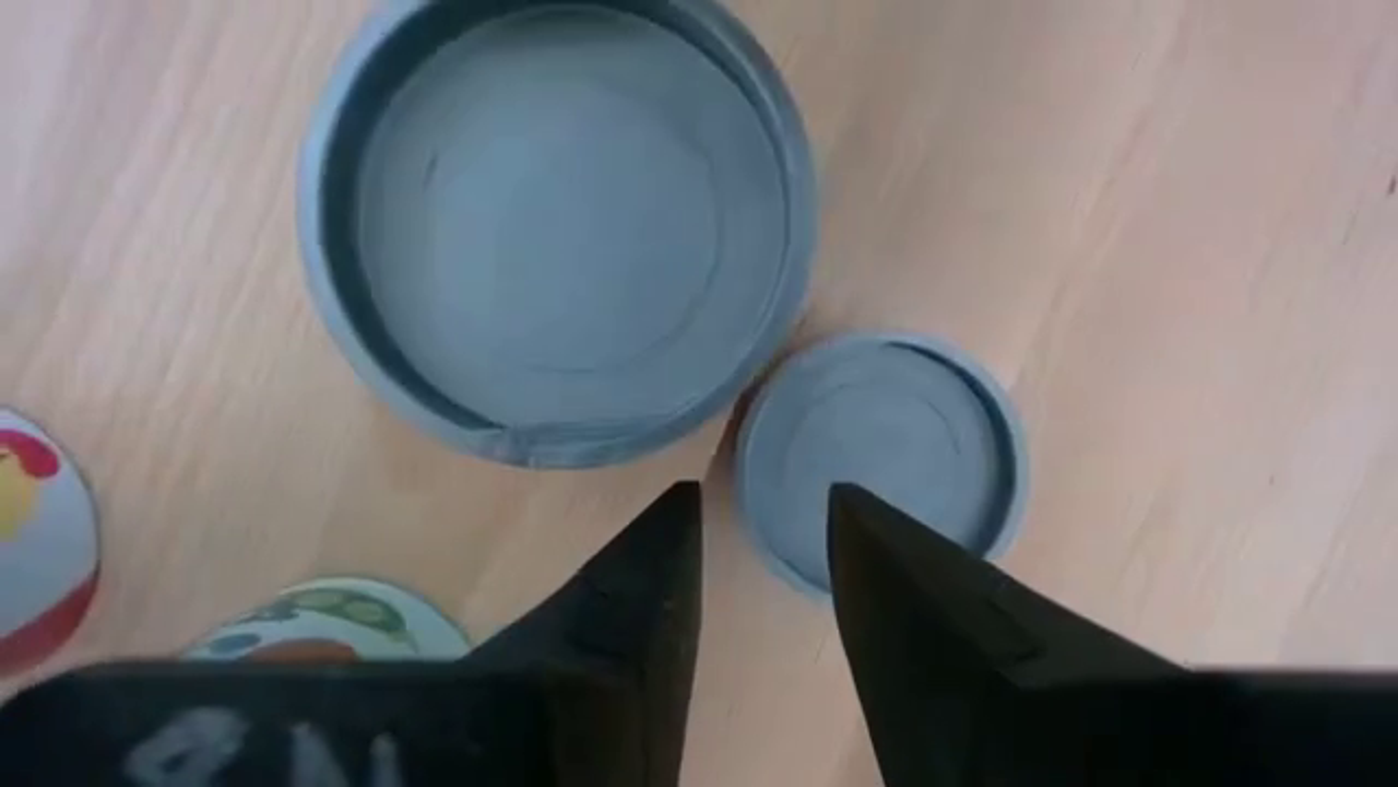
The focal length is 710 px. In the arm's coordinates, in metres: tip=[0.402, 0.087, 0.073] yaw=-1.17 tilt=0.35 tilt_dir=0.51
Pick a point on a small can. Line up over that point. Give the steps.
Small can: at (346, 619)
Spot straight below the gripper: (752, 475)
Gap right in the image ≈ -0.078 m
Gap up in the image ≈ -0.026 m
Image right, in the arm's axes = (cos(yaw), sin(yaw)) = (cos(-1.17), sin(-1.17)) = (0.390, -0.921)
Image up, in the arm's axes = (-sin(yaw), cos(yaw)) = (0.921, 0.390)
Move = gap right · image right + gap up · image up = -0.078 · (0.390, -0.921) + (-0.026) · (0.921, 0.390) = (-0.054, 0.062) m
Goal = tip + move = (0.402, 0.087) + (-0.054, 0.062) = (0.348, 0.149) m
Length of the move = √((-0.054)² + 0.062²) = 0.082 m
Lined up before moving (within 0.02 m)? 0.082 ≥ 0.02, so no
